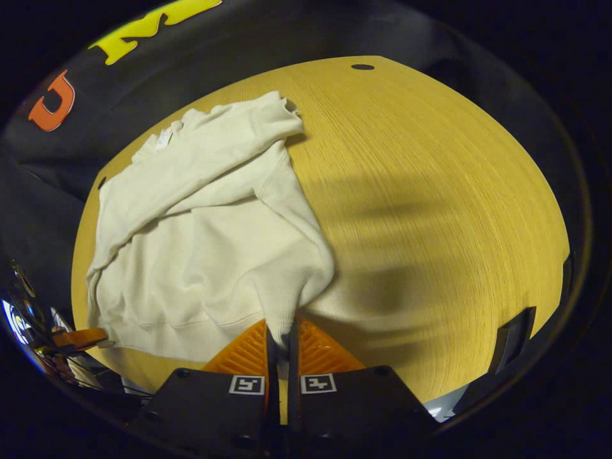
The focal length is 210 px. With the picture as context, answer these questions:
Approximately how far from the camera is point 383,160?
0.201m

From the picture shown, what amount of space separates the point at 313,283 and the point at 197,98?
663mm

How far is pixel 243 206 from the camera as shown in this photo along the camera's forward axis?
0.689 ft

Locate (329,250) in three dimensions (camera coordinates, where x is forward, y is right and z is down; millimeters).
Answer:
(167, 19, 20)

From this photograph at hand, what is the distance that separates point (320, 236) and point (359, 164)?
0.336 ft

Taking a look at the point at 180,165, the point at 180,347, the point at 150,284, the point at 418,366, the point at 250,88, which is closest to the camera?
the point at 418,366

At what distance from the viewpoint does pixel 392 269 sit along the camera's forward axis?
6.22 inches

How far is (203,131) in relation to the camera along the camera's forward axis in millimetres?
299

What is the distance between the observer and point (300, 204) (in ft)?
0.636

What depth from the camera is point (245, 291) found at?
155 millimetres

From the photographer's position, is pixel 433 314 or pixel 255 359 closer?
pixel 255 359

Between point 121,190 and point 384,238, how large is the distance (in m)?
0.466

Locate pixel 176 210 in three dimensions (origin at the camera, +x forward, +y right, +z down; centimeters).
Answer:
(22.1, -16.3, -2.9)

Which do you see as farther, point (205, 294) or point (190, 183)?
point (190, 183)

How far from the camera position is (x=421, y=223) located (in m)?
0.166

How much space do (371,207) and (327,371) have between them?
155mm

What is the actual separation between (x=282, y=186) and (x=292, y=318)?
0.142 meters

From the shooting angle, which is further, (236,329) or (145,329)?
(145,329)

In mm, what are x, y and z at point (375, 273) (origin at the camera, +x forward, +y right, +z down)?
(160, 58, 41)

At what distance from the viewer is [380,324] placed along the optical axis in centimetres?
14.2

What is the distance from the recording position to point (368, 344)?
137 millimetres

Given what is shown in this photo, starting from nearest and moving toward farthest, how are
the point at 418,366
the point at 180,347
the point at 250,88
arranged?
the point at 418,366
the point at 180,347
the point at 250,88

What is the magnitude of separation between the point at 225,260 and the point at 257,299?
6.1cm
